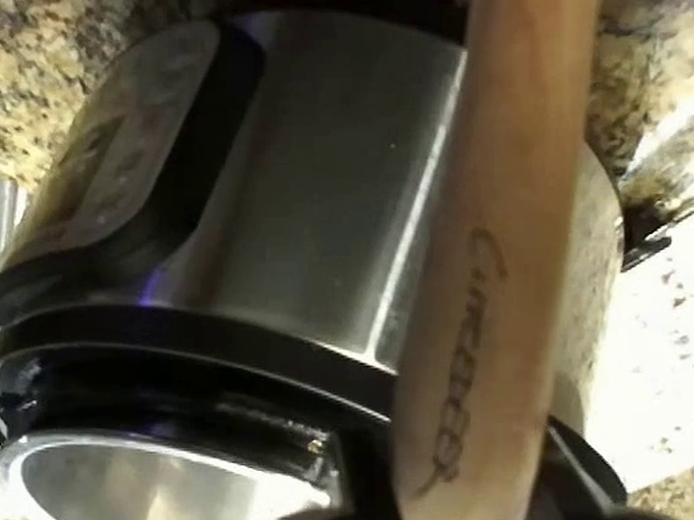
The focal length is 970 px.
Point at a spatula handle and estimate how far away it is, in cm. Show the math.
Pixel: (501, 229)
Edges: (426, 256), (564, 275)
Size in pixels = √((564 − 426)² + (275 − 256)²) = 139 px
Physical size ≈ 2.1 cm
Distance = focal length × physical size ÷ size in pixels = 970 × 2.1 ÷ 139 = 14.7 cm
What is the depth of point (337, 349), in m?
0.291
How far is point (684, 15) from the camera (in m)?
0.359
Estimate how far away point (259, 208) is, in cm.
31.4
